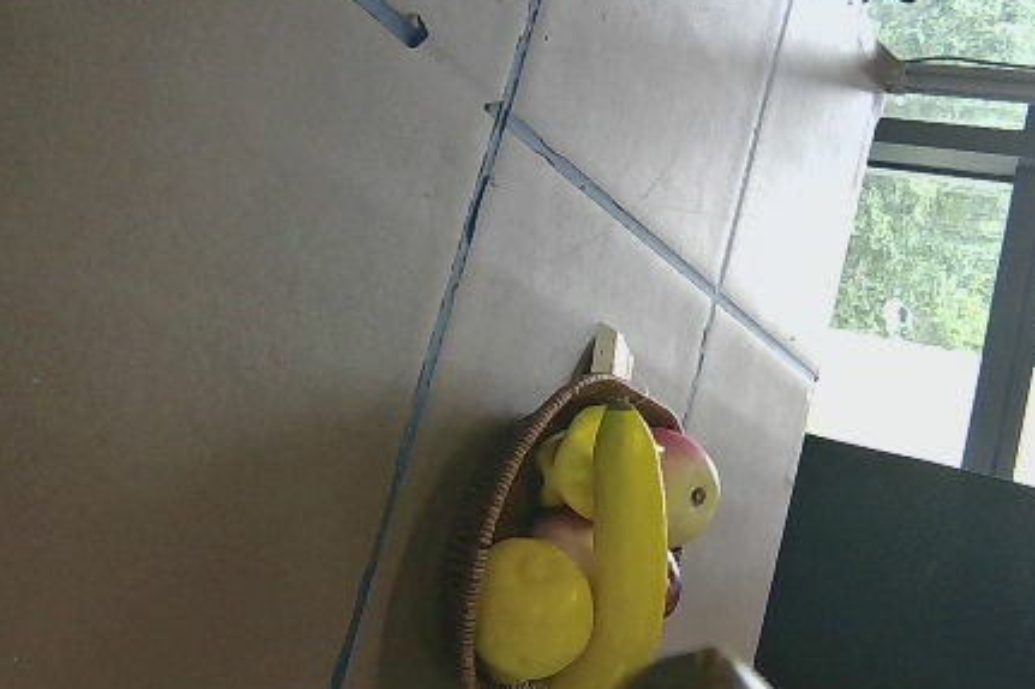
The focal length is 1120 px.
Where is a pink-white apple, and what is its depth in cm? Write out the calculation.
Location: (692, 483)
Edge pixels: (683, 436), (697, 536)
Size in pixels = √((697 − 683)² + (536 − 436)²) = 101 px
True size ≈ 6.9 cm
Depth = focal length × true size / size in pixels = 1120 × 6.9 / 101 = 76.5 cm
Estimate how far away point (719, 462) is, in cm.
104.9
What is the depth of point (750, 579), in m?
1.200
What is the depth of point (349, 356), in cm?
53.2
